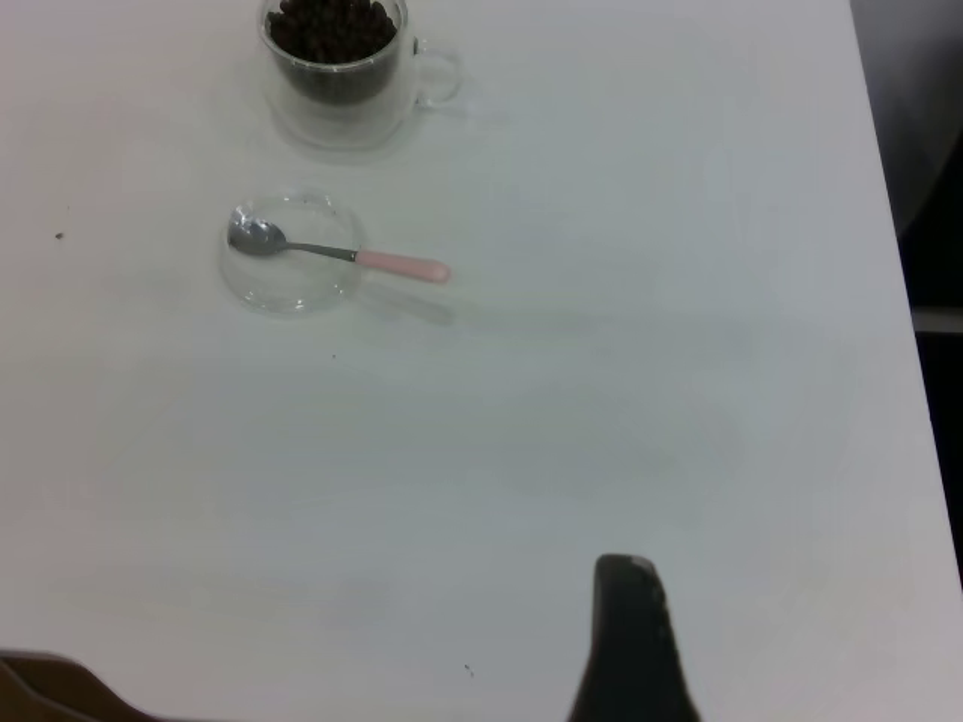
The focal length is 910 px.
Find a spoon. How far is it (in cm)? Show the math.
Pixel: (256, 236)
Edges: (228, 233), (448, 266)
Span in the image = √((448 − 228)² + (266 − 233)²) = 222 px
Physical span ≈ 13.1 cm
Depth = focal length × physical span ÷ span in the image = 910 × 13.1 ÷ 222 = 53.7 cm
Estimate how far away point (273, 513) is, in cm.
46.3
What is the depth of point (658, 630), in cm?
10.2
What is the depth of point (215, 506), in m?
0.463
